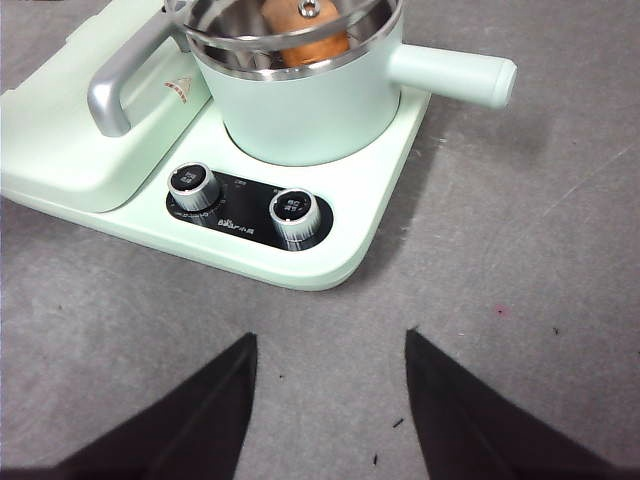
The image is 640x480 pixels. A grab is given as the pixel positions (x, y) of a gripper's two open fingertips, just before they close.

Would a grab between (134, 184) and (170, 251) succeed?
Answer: No

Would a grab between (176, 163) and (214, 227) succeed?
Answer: Yes

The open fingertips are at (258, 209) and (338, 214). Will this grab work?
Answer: Yes

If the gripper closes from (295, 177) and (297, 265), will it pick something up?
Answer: No

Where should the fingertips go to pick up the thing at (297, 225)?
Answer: [[259, 229], [333, 208]]

